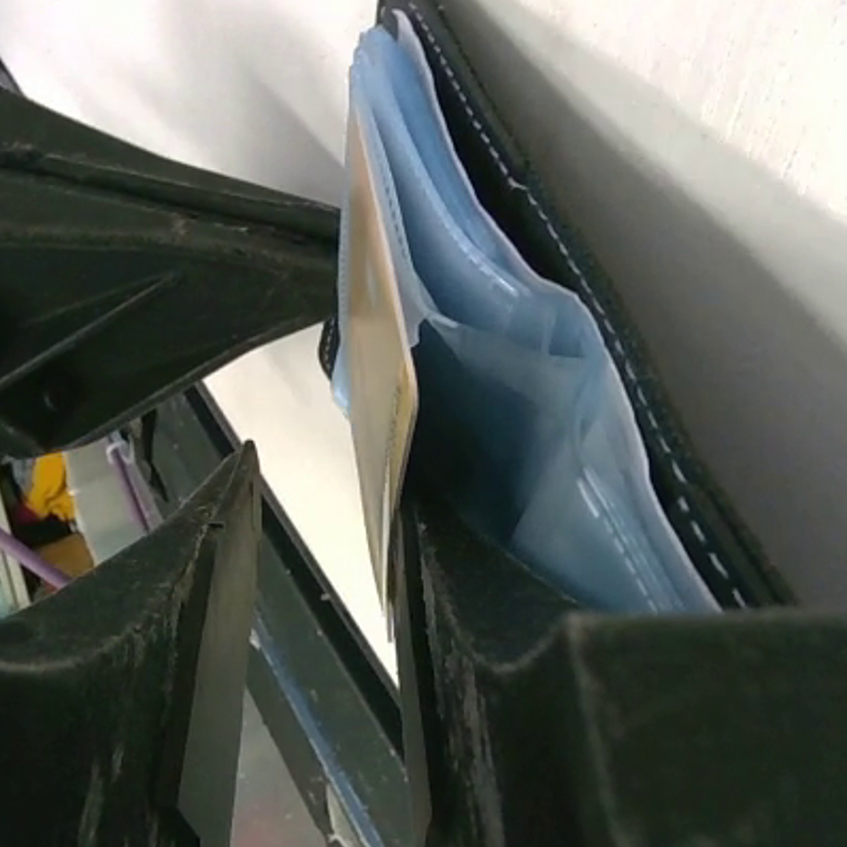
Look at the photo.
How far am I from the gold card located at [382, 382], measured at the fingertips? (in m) 0.032 m.
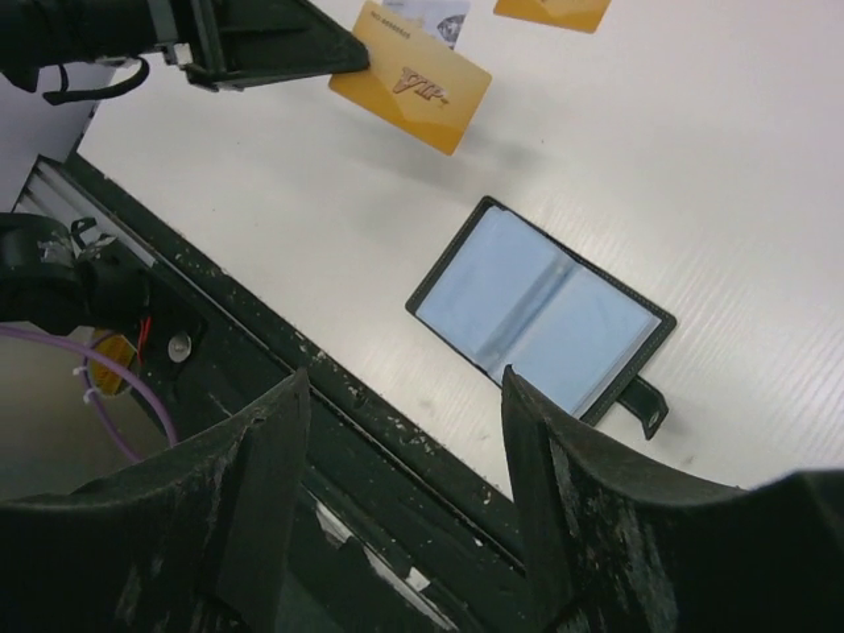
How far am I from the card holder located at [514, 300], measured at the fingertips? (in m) 0.219 m.
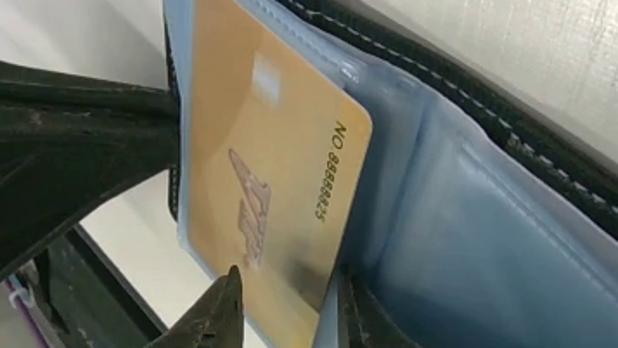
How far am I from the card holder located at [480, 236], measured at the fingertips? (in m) 0.054 m.
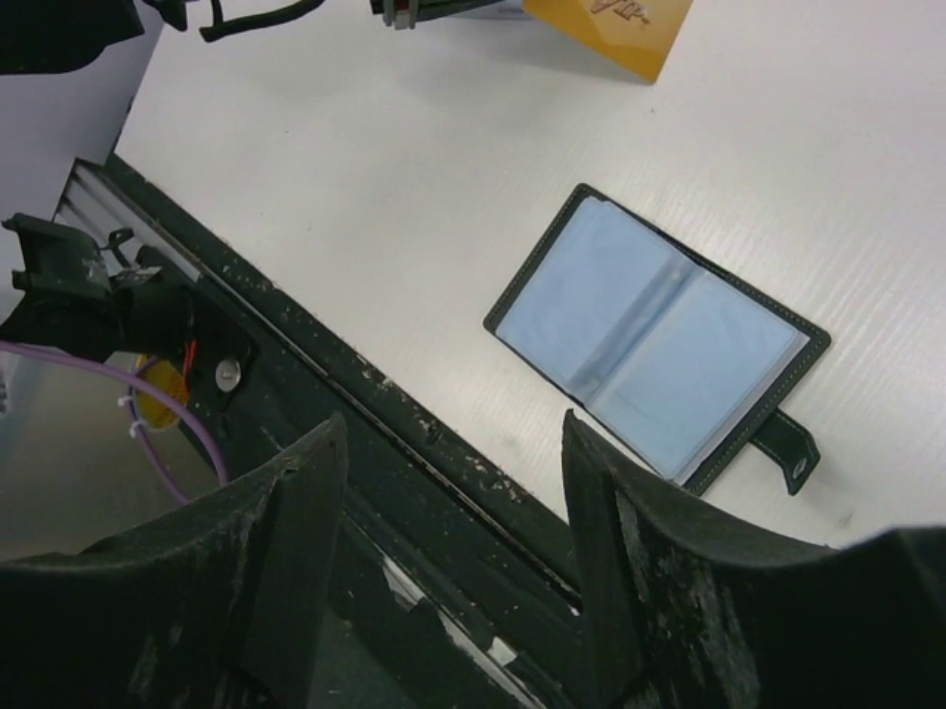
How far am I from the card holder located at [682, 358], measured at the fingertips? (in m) 0.187 m.
